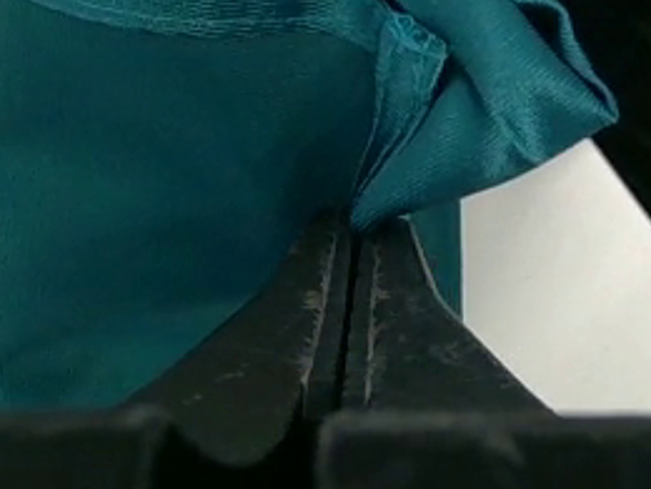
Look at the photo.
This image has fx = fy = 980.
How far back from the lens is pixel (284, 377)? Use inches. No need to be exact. 3 in
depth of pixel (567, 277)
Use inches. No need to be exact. 9 in
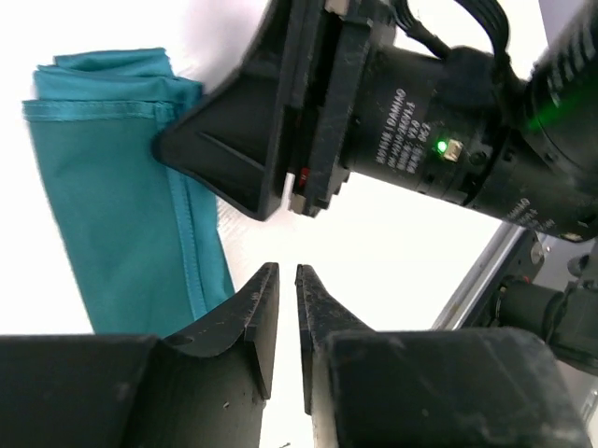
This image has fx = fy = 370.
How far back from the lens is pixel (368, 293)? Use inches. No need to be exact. 13 in
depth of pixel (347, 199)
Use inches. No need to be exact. 12 in
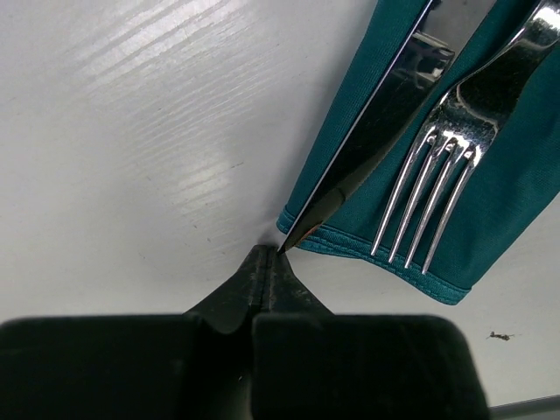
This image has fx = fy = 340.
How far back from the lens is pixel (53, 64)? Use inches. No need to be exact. 4 in
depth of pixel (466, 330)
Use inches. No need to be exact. 7 in
